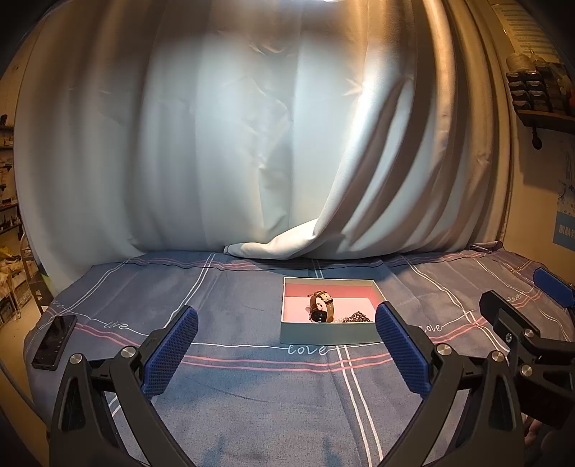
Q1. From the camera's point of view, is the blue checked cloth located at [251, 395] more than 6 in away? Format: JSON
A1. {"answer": true}

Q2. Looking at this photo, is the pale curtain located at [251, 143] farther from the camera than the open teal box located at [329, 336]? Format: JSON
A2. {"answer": true}

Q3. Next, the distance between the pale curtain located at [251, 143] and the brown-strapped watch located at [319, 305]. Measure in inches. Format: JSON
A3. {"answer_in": 16.0}

